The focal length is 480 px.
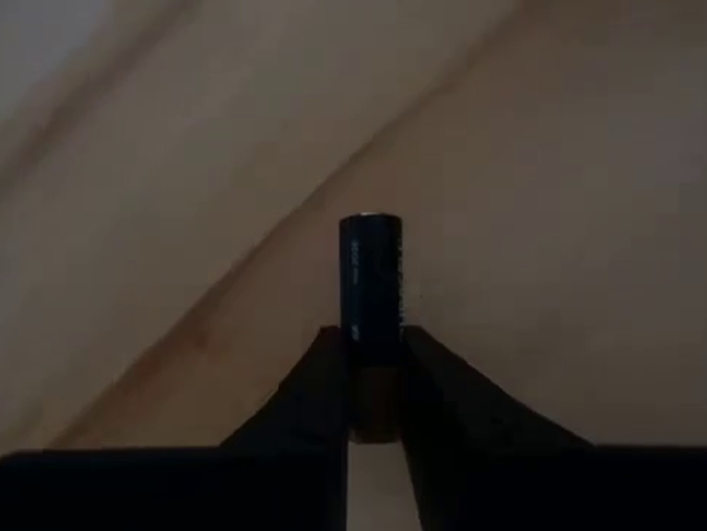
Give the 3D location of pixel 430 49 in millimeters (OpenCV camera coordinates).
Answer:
(22, -63, 140)

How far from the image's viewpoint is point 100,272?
13.8 centimetres

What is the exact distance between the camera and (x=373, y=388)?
8.9 centimetres

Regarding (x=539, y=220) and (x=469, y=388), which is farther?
(x=539, y=220)

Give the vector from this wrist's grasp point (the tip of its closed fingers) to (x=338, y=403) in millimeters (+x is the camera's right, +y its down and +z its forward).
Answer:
(-7, 1, -38)

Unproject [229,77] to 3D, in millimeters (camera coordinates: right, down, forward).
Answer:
(-38, -57, 143)

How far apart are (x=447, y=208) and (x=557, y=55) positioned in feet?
0.176

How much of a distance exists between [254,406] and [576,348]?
0.286 feet

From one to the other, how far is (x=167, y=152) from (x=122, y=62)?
35mm

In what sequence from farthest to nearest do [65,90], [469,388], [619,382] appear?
[65,90]
[619,382]
[469,388]

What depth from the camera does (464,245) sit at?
132mm

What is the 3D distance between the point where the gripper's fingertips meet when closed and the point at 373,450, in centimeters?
3.3

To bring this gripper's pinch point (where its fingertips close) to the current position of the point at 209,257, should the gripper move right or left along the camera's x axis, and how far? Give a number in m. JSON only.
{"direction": "left", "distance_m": 0.046}

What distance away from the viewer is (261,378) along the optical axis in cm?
13.1

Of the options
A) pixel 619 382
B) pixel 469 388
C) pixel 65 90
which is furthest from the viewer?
pixel 65 90

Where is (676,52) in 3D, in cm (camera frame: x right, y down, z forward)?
(8.8, -5.8, 13.4)

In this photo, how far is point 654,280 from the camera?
12.7 centimetres

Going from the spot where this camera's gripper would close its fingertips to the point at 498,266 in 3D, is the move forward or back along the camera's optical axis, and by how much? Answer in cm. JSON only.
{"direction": "forward", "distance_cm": 2.1}

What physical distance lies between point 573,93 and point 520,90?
14 millimetres

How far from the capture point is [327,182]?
137 mm

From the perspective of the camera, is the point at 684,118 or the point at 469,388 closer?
the point at 469,388

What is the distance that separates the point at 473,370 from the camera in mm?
84

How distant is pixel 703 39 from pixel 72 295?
0.632 feet

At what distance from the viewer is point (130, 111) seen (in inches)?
5.68

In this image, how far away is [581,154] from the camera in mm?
133

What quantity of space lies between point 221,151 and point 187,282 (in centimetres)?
4.0
